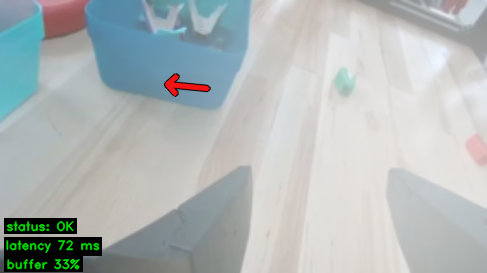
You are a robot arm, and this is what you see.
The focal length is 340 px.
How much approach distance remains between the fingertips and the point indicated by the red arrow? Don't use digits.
Nineteen centimetres
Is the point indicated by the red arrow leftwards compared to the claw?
Yes
